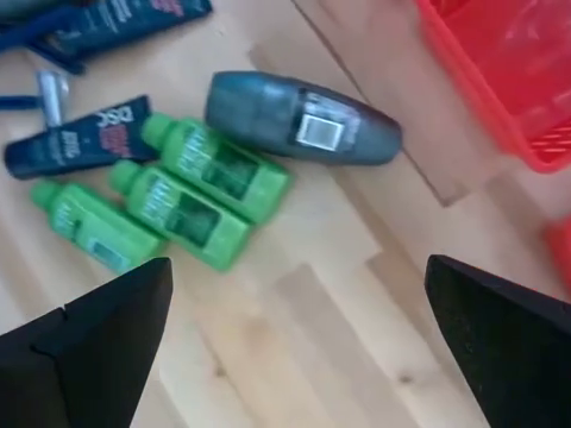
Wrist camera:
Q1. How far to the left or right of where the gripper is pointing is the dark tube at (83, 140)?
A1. From here, 13.7 cm left.

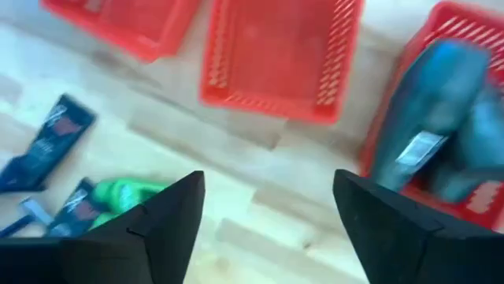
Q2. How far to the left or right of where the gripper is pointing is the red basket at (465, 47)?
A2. From here, 11.5 cm right.

